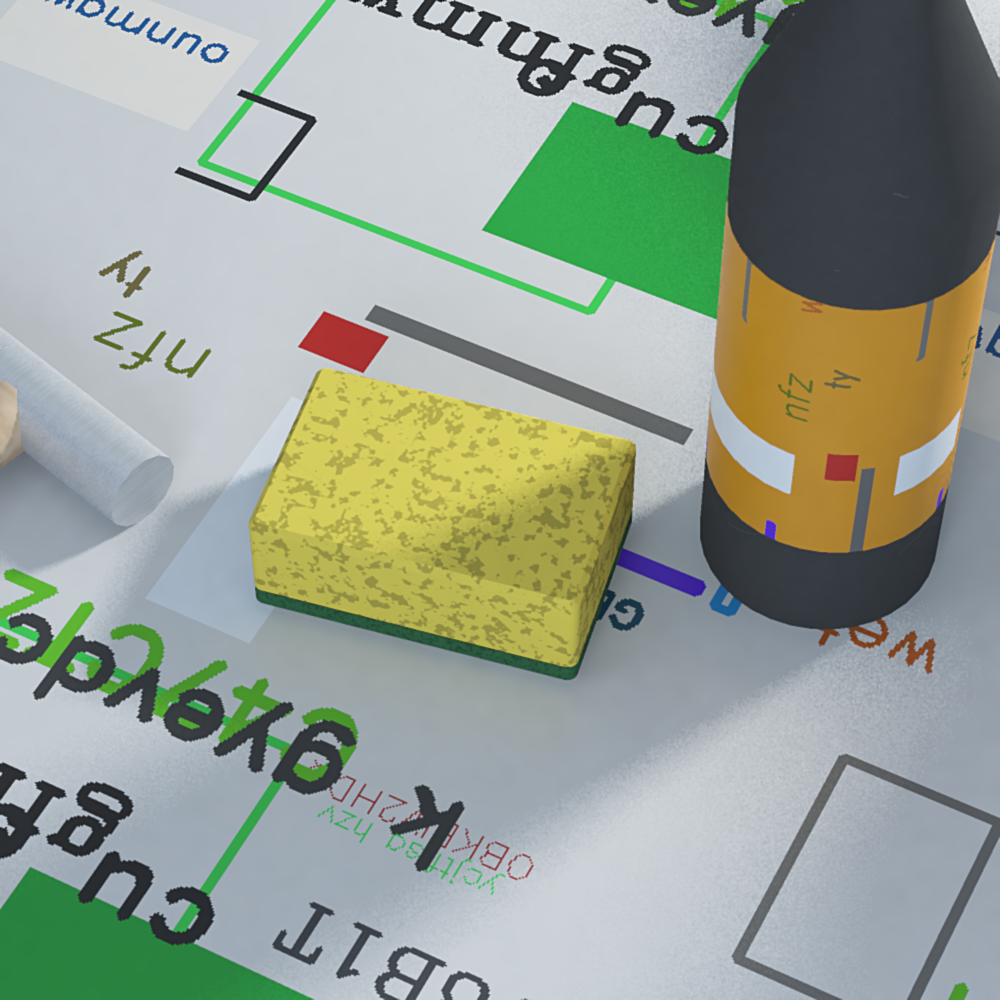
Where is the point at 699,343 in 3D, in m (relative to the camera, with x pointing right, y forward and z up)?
(0.067, 1.040, 0.053)

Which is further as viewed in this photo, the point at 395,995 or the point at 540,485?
the point at 540,485

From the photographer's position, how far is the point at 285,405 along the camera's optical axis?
1.023 meters

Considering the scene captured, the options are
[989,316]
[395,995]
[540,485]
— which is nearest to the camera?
[395,995]

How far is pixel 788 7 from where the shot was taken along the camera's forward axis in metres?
1.141

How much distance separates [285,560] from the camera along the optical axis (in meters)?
0.950

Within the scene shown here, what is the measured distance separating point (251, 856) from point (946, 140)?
0.295m

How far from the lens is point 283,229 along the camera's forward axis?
3.517 ft

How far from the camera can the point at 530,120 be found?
1105 mm

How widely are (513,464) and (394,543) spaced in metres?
0.047

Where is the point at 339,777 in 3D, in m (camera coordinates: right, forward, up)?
(-0.048, 0.933, -0.084)

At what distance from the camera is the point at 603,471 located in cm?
95.5

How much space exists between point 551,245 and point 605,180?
3.7 centimetres

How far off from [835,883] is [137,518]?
25.3 centimetres

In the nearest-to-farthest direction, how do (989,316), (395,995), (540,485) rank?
1. (395,995)
2. (540,485)
3. (989,316)

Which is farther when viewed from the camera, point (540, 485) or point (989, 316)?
point (989, 316)

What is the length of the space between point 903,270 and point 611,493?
0.485 feet

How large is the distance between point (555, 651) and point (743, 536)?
0.068 meters

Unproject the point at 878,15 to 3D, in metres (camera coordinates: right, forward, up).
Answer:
(0.097, 0.794, 0.124)

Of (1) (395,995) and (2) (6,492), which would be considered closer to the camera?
(1) (395,995)

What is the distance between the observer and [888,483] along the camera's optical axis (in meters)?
0.913

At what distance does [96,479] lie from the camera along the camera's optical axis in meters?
0.977

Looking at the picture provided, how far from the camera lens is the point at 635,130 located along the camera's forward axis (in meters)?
1.102
